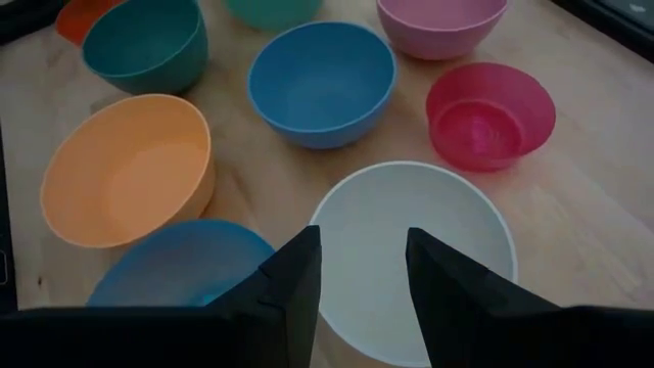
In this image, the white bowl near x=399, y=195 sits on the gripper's right.
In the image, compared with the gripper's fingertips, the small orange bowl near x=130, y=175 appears higher.
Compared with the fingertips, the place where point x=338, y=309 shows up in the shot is lower.
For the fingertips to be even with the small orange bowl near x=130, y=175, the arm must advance 271 millimeters.
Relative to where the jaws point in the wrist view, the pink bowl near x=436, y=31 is 85 millimeters up.
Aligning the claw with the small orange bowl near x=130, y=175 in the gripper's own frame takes 244 millimeters left and 68 millimeters down.
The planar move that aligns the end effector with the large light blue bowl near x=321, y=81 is 21 millimeters left and 33 millimeters up.
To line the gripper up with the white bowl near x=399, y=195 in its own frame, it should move 49 millimeters right and 53 millimeters down.
